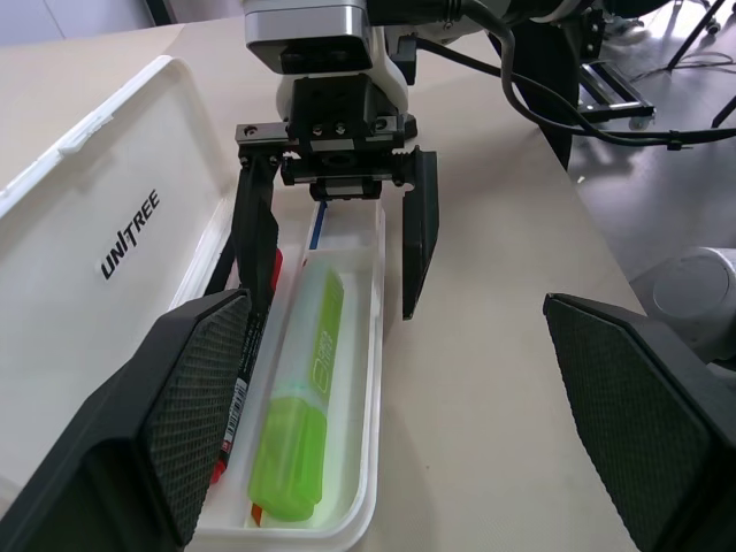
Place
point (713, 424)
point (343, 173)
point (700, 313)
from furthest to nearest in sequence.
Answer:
point (700, 313) → point (343, 173) → point (713, 424)

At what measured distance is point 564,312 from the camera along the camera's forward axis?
9.3cm

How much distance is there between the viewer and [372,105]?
18.6cm

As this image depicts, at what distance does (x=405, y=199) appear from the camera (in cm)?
19.8

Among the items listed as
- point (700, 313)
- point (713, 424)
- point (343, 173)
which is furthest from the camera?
point (700, 313)

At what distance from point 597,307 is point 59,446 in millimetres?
87

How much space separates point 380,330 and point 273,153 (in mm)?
94

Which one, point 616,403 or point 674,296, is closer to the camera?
point 616,403

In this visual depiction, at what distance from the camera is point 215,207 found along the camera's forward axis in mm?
233

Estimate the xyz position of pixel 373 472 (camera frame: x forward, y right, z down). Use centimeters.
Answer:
(15.8, 0.2, 6.7)

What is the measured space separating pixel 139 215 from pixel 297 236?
0.332 feet

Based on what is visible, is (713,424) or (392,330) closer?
(713,424)

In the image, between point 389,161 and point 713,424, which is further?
point 389,161

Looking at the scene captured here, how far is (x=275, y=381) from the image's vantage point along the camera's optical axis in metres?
0.18

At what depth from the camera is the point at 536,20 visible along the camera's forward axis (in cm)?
27.0

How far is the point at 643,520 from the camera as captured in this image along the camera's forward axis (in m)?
0.07

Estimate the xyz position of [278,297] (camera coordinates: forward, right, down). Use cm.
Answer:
(23.4, -4.5, 0.9)

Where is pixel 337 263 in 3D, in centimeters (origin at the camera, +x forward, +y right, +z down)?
(24.4, -1.6, -0.8)

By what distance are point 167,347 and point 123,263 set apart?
0.12m

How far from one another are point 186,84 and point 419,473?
198 mm

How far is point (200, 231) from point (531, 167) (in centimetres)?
21.8

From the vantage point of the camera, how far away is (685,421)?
0.195ft

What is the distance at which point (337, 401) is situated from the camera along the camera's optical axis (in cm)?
18.5
